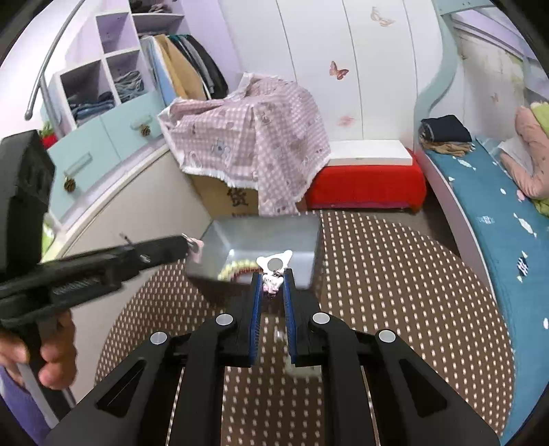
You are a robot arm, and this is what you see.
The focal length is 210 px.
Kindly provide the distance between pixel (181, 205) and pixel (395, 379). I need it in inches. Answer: About 40.6 in.
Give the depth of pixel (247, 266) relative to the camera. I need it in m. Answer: About 0.284 m.
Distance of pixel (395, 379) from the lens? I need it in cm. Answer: About 4.0 cm.
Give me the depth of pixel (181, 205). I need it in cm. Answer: About 95.1 cm.
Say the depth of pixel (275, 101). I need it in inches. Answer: About 30.0 in.
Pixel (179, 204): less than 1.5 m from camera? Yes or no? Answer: Yes.
